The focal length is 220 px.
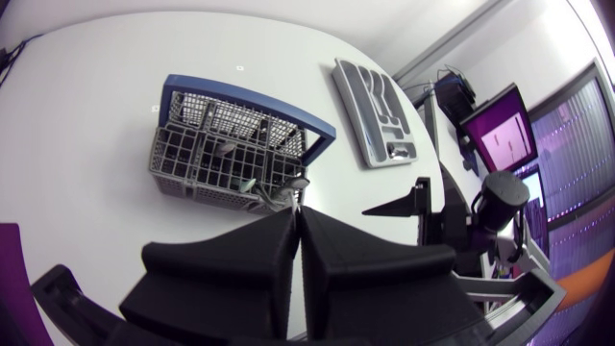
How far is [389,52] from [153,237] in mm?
1320

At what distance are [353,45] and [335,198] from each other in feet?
2.661

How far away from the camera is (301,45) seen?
2.186ft

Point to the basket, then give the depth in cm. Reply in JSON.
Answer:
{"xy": [226, 147], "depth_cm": 25.8}

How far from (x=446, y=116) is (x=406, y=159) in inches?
33.87

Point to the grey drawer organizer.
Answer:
(375, 100)

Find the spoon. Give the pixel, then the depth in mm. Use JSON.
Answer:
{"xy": [286, 190], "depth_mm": 290}

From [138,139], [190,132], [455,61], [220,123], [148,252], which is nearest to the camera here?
[148,252]

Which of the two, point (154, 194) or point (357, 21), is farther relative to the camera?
point (357, 21)

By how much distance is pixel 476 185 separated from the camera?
1096 mm

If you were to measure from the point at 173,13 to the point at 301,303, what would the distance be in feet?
2.663

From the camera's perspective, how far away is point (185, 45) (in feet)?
1.476

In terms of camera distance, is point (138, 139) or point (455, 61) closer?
point (138, 139)

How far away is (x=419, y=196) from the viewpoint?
25.8 centimetres

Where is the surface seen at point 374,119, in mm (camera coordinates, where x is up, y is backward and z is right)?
(112, -623, 229)

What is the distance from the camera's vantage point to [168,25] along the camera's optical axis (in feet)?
1.459

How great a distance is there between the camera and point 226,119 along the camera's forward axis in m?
0.298

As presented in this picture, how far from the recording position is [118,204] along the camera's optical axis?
26.8 cm

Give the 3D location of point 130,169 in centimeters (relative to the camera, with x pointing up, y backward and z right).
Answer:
(-2.3, -30.0, -29.6)

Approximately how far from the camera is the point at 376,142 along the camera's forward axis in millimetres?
620
